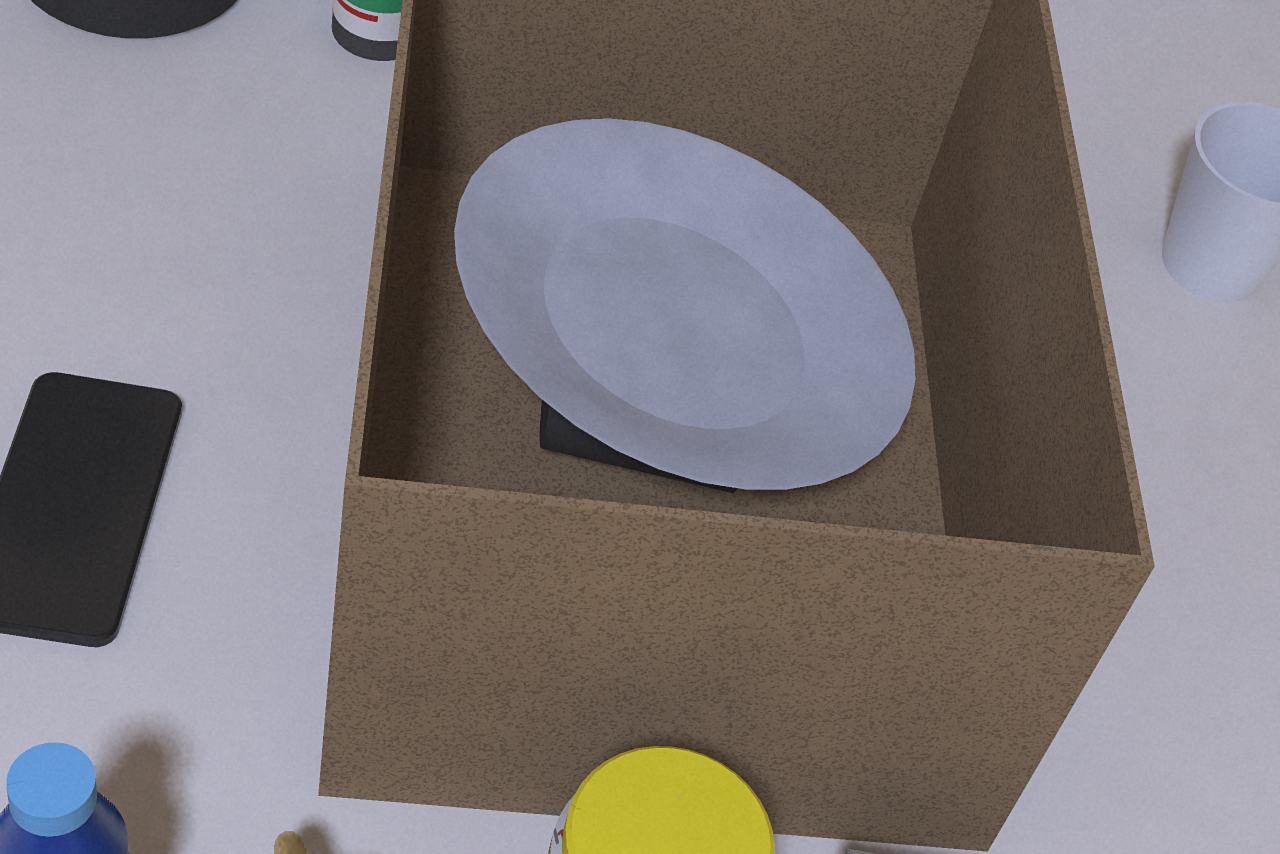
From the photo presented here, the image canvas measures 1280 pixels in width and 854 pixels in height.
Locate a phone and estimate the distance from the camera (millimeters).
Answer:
[80, 504], 984 millimeters

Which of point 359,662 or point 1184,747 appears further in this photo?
point 1184,747

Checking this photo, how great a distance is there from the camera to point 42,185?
1.12 meters

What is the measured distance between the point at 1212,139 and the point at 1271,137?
1.35 inches

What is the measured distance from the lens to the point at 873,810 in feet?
3.03

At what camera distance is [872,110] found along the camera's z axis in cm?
113.7

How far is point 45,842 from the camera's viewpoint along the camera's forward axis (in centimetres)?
74.0

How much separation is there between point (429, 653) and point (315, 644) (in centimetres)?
14.9

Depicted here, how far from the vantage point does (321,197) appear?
45.21 inches

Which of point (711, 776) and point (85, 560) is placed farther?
point (85, 560)

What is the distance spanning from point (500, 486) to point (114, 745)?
0.23m

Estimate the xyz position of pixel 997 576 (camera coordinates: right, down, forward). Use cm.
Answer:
(13.4, 5.6, 79.1)

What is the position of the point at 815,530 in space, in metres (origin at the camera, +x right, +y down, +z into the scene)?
(0.064, 0.038, 0.771)

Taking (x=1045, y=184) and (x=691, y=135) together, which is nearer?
(x=1045, y=184)

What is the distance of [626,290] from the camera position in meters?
1.00

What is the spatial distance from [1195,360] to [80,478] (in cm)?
60.3

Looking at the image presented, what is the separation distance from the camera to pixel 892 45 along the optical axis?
110.3cm

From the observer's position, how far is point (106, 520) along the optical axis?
981 millimetres
